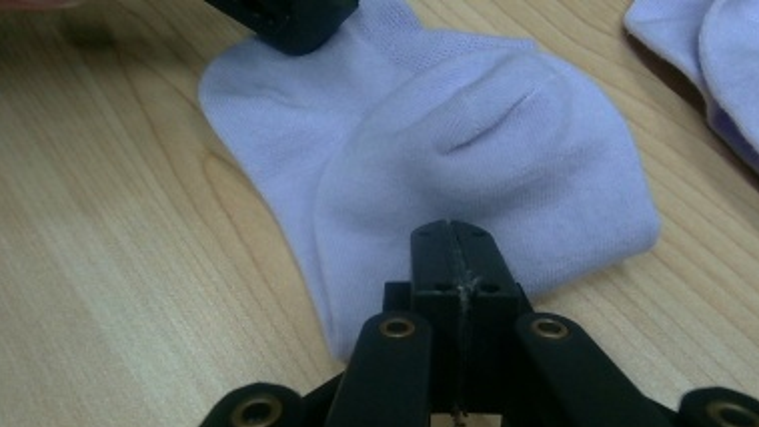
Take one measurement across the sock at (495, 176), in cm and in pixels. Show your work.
Actual size ≈ 7.2 cm
Edge pixels: (317, 233), (628, 134)
Apparent size = √((628 - 317)² + (233 - 134)²) = 326 px
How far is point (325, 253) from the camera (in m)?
0.099
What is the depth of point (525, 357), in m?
0.066
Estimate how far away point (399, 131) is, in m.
0.094
